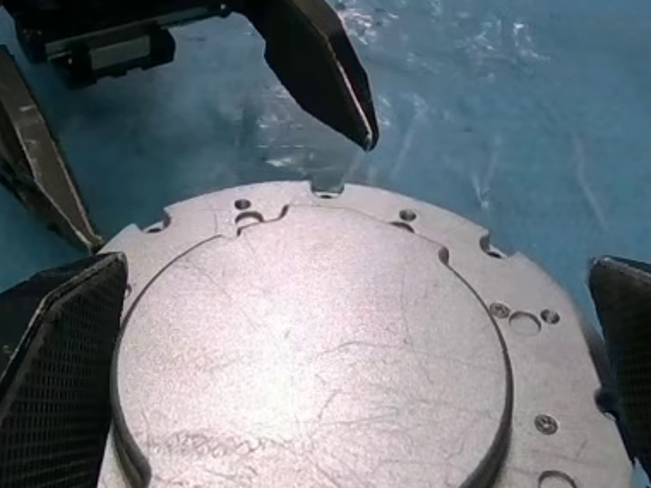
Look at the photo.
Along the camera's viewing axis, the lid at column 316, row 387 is 0.08 metres out.
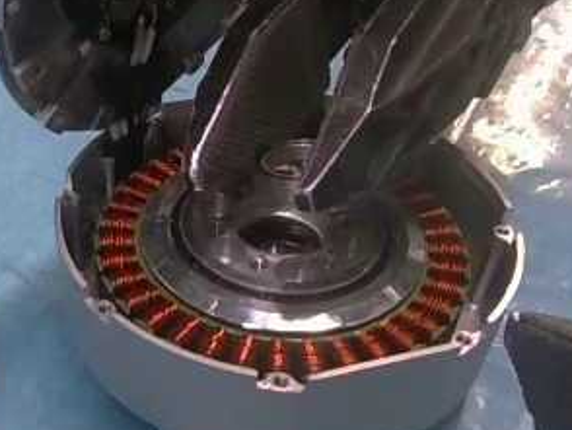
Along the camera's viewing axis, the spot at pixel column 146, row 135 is 0.18 metres out.
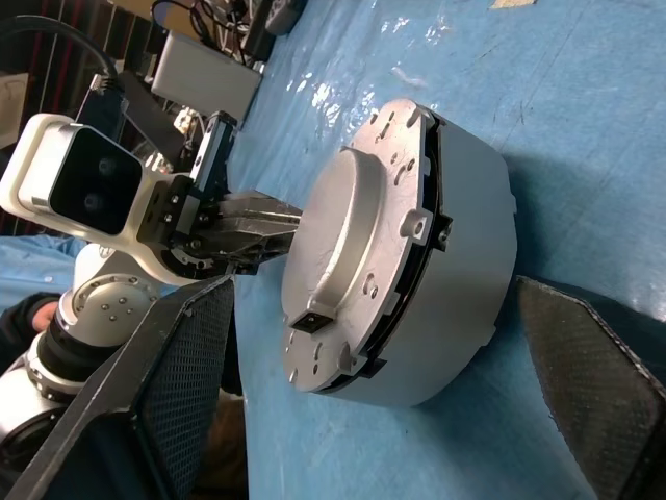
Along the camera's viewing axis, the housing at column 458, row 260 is 0.09 metres out.
